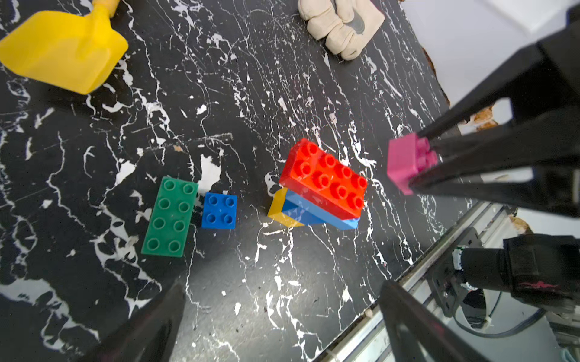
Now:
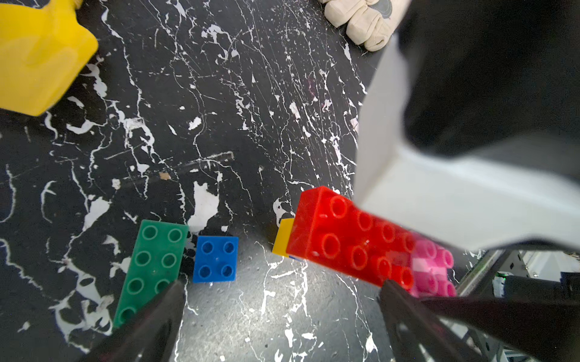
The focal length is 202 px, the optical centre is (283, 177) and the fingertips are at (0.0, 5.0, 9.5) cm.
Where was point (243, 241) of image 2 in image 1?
[240, 203]
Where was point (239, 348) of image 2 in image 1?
[237, 287]
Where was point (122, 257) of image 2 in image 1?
[144, 208]
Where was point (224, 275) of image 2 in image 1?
[226, 222]
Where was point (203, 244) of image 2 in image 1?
[210, 197]
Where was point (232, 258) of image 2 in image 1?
[232, 211]
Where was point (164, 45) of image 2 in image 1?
[177, 47]
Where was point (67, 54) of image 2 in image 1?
[104, 51]
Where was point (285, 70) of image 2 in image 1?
[274, 72]
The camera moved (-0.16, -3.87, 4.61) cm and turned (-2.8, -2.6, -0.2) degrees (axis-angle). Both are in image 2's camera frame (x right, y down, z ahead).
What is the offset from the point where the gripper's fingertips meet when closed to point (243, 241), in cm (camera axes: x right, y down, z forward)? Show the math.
Match in image 1: (240, 203)
Lens distortion: small
Without the rotation = (240, 203) rotated by (2.8, 2.6, 0.2) degrees = (250, 193)
Disparity in y = 193 − 241 = -48 px
Pixels from centre = 193 − 177 = 16 px
Depth = (focal length × move down − pixels from centre × move ahead) / disparity = (202 × (-3.87) − 16 × 4.61) / (-48) = (-781.74 − 73.76) / (-48) = -855.5 / (-48) = 17.8 cm
Right of the camera ≈ -3.6 cm
Down from the camera ≈ 5.3 cm
Offset = (right, down, depth) − fingertips = (-3.6, 5.3, 17.8) − (0.0, 5.0, 9.5) = (-3.6, 0.3, 8.3) cm
Between the fingers? no
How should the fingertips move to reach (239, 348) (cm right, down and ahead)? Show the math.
Match in image 1: (237, 287)
Lens distortion: small
Without the rotation = (237, 287) rotated by (2.8, 2.6, 0.2) degrees = (247, 273)
Disparity in y = 273 − 348 = -75 px
Pixels from centre = 273 − 177 = 96 px
Depth = (focal length × move down − pixels from centre × move ahead) / disparity = (202 × (-3.87) − 96 × 4.61) / (-75) = (-781.74 − 442.56) / (-75) = -1224.3 / (-75) = 16.3 cm
Right of the camera ≈ -3.5 cm
Down from the camera ≈ 13.0 cm
Offset = (right, down, depth) − fingertips = (-3.5, 13.0, 16.3) − (0.0, 5.0, 9.5) = (-3.5, 8.0, 6.8) cm
Between the fingers? no
